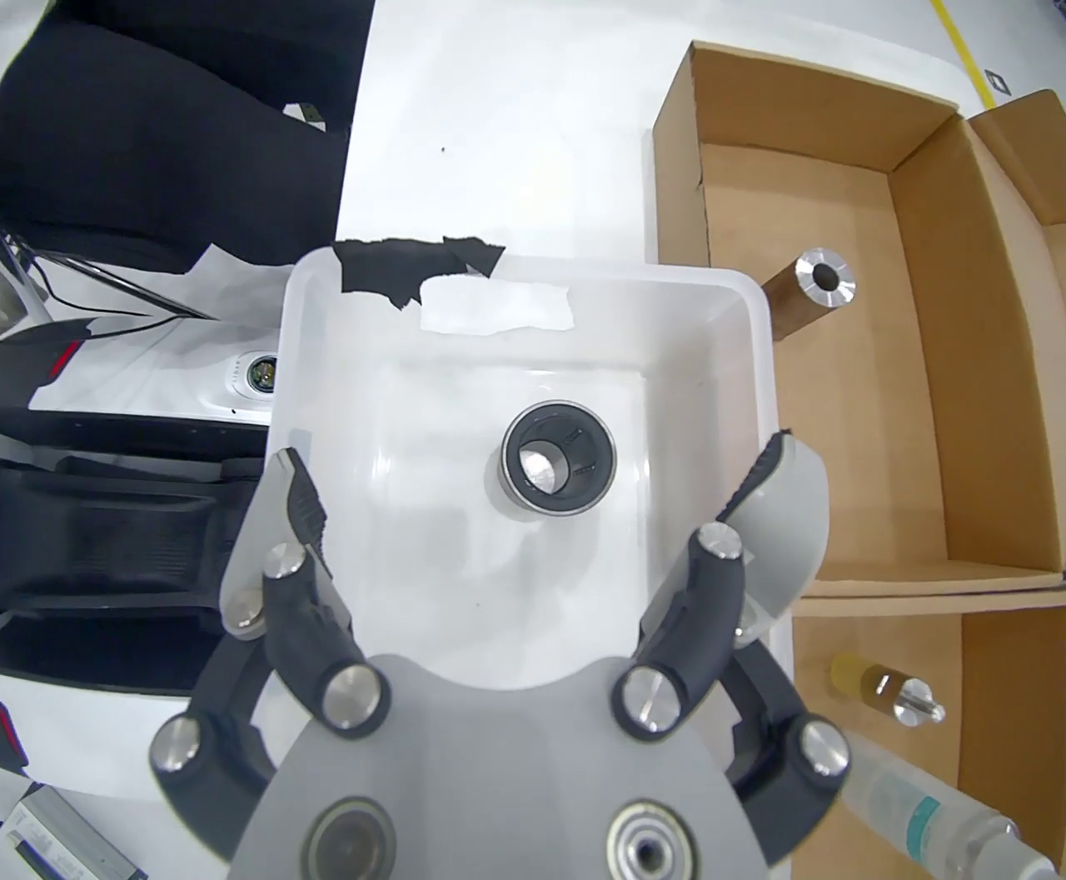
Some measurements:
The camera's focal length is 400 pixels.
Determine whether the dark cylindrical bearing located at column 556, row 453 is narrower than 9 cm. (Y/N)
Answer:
Y
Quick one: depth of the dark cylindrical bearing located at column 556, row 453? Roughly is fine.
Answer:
24 cm
